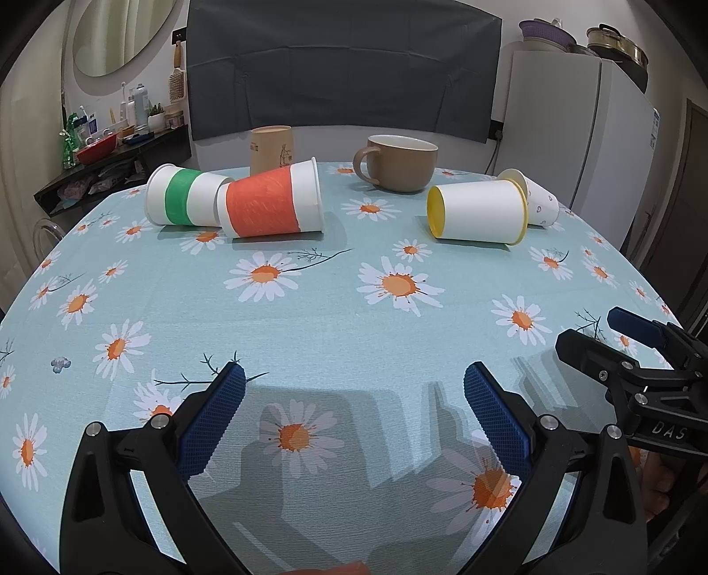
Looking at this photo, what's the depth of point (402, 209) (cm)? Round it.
31 cm

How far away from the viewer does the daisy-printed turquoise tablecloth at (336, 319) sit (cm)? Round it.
17 cm

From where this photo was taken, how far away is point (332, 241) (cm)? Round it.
24 cm

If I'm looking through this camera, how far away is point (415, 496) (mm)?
94 mm

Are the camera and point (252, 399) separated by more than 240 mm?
No

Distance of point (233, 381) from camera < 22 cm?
Yes

